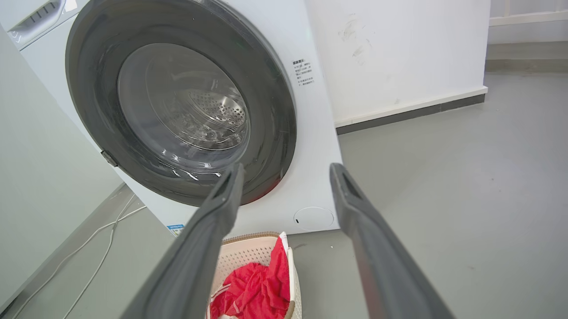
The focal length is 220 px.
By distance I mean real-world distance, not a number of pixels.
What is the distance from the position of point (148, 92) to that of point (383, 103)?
928 mm

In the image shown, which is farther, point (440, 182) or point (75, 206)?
point (75, 206)

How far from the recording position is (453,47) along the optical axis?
0.850 meters

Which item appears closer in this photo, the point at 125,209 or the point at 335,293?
the point at 335,293

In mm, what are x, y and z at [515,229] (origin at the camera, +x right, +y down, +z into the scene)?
(585, 179, 513)

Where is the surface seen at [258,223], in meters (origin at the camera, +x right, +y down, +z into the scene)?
(-0.069, 0.200, 0.671)

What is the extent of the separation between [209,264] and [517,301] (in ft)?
2.173

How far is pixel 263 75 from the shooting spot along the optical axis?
0.359 meters

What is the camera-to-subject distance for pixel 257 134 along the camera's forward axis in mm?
452

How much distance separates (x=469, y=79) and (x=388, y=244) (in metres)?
1.206

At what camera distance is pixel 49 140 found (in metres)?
1.002

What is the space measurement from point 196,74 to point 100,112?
23.3 centimetres

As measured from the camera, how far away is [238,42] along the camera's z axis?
33.7 cm

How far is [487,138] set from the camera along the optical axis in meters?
0.776

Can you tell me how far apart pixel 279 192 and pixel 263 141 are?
0.609 feet

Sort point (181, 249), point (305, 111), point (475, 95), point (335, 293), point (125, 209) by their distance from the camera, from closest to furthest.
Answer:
1. point (181, 249)
2. point (305, 111)
3. point (335, 293)
4. point (475, 95)
5. point (125, 209)

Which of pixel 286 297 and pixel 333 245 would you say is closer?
pixel 286 297

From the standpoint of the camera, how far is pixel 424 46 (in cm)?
85.9

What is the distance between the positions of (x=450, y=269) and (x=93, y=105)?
2.935ft

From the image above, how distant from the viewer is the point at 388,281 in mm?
60

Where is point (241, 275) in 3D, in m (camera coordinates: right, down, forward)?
(-0.109, 0.323, 0.597)

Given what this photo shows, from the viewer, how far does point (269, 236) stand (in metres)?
0.570

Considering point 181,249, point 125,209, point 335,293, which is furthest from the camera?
point 125,209
